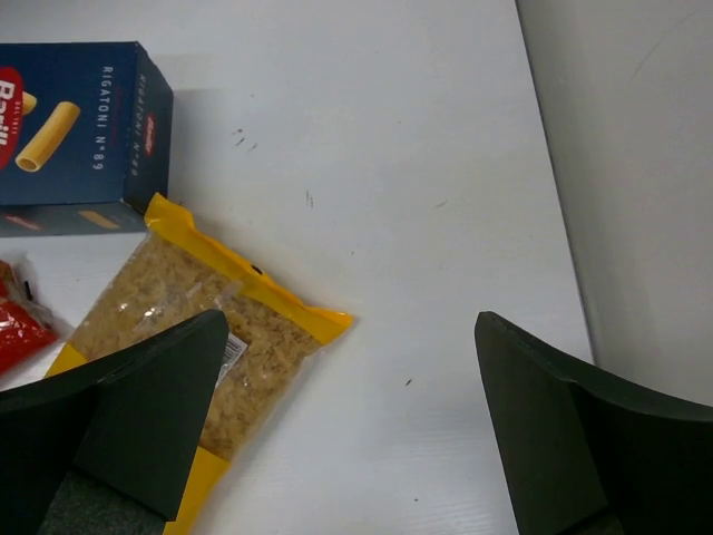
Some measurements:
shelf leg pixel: no shelf leg visible
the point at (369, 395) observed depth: 361 mm
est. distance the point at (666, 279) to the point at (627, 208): 66 mm
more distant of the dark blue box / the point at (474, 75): the point at (474, 75)
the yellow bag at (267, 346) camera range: 322 mm
